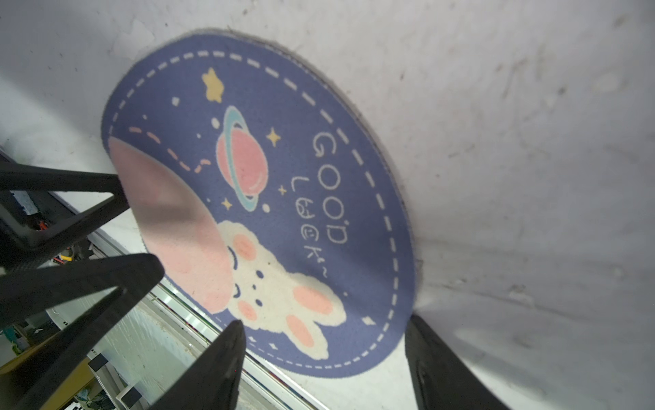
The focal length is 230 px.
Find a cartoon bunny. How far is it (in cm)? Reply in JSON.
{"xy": [215, 258], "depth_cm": 14.3}
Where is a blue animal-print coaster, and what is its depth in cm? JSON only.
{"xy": [253, 173], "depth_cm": 9.8}
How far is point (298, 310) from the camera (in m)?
0.124
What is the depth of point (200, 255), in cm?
15.0
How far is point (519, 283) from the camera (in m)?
0.072
